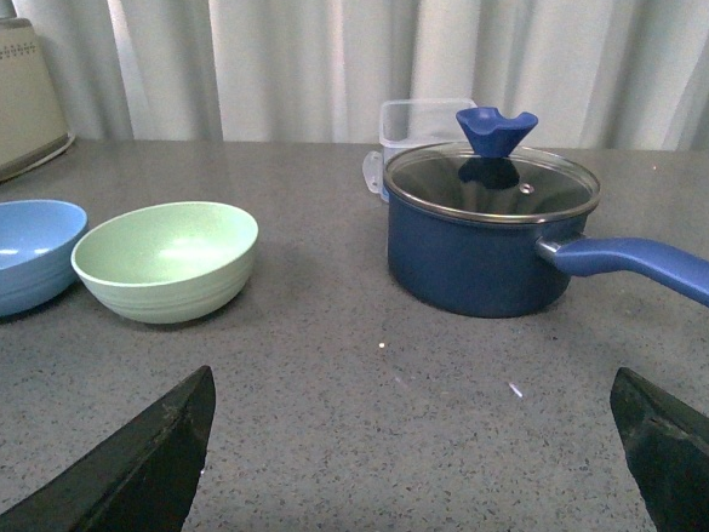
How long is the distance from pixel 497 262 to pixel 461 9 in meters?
0.481

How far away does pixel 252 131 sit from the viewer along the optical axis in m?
0.798

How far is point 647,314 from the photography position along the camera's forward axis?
14.87 inches

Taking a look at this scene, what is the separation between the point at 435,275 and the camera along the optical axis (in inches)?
14.67

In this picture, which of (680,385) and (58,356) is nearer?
(680,385)

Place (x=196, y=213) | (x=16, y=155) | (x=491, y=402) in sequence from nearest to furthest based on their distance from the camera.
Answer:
(x=491, y=402), (x=196, y=213), (x=16, y=155)

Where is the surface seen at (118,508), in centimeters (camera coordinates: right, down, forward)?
(-3.3, 3.4, 6.8)

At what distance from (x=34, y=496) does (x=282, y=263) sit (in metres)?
0.392

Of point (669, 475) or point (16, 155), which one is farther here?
point (16, 155)

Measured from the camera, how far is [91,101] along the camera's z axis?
79.6 centimetres

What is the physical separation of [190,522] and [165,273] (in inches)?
9.44

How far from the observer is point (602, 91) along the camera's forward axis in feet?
2.377

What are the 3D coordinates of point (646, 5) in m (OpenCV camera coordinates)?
(0.419, -0.374, 0.682)

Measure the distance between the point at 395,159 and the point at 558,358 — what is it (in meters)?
0.212

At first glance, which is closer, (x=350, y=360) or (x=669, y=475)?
(x=669, y=475)

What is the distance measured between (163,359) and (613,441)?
0.295 meters

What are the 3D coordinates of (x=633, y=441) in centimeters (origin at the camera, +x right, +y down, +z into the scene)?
(5.4, 3.4, 9.1)

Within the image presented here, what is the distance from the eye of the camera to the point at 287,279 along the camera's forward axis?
431 millimetres

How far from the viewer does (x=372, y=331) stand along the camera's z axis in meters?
0.366

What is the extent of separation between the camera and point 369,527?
9.16 inches

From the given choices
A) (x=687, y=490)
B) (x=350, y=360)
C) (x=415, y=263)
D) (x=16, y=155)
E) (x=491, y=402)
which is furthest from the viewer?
(x=16, y=155)

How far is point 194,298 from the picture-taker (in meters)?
0.338

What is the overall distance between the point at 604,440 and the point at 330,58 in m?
0.647
